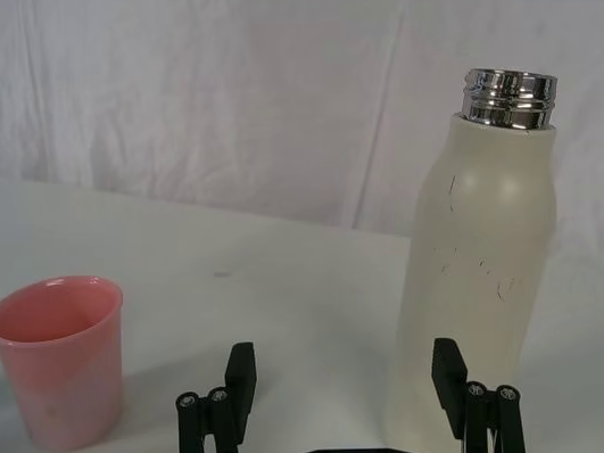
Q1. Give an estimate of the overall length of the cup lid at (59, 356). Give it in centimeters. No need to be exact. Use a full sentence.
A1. In the real world, the longest dimension of the cup lid at (59, 356) is about 10 centimetres.

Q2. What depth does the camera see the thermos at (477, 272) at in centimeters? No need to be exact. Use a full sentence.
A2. In this image, the depth of the thermos at (477, 272) is roughly 20 centimetres.

